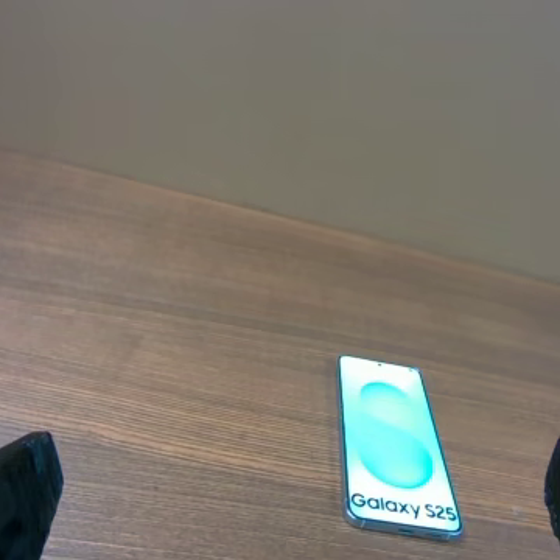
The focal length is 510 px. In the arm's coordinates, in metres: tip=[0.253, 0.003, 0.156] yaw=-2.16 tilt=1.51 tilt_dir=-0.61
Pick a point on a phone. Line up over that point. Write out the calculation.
Phone: pixel (399, 497)
Going straight down, the gripper lands: below the image
Error right in the image ≈ 0.097 m
Error up in the image ≈ 0.131 m
Image right, in the arm's axes = (cos(yaw), sin(yaw)) = (cos(-2.16), sin(-2.16)) = (-0.556, -0.831)
Image up, in the arm's axes = (-sin(yaw), cos(yaw)) = (0.831, -0.556)
Move = error right × image right + error up × image up = 0.097 × (-0.556, -0.831) + 0.131 × (0.831, -0.556) = (0.055, -0.153) m
New position = tip + move = (0.253, 0.003) + (0.055, -0.153) = (0.308, -0.150) m
Distance to move = √(0.055² + (-0.153)²) = 0.163 m
Already lined up (within 0.02 m)? 0.163 ≥ 0.02, so no
